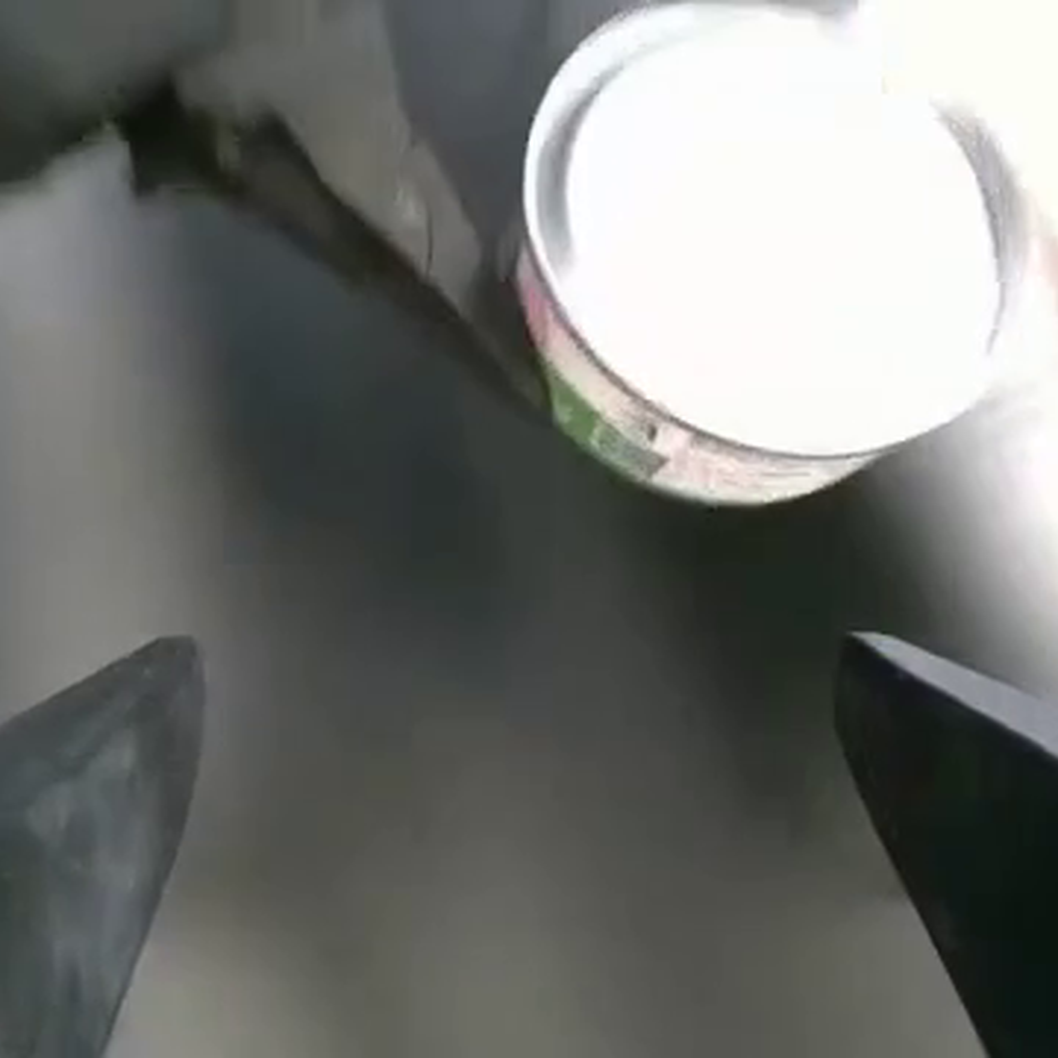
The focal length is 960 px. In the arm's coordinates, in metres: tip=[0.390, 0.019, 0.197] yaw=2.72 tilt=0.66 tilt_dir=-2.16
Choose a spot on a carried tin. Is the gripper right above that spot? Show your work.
Carried tin: pixel (768, 251)
Going straight down, the gripper lands at: (410, 768)
Error right in the image ≈ 0.043 m
Error up in the image ≈ 0.075 m
Image right, in the arm's axes = (cos(yaw), sin(yaw)) = (cos(2.72), sin(2.72)) = (-0.912, 0.409)
Image up, in the arm's axes = (-sin(yaw), cos(yaw)) = (-0.409, -0.912)
Move = error right * image right + error up * image up = 0.043 * (-0.912, 0.409) + 0.075 * (-0.409, -0.912) = (-0.070, -0.051) m
New position = tip + move = (0.390, 0.019) + (-0.070, -0.051) = (0.320, -0.032) m
Distance to move = sqrt((-0.070)^2 + (-0.051)^2) = 0.087 m
Lined up (within 0.02 m)? 0.087 >= 0.02, so no
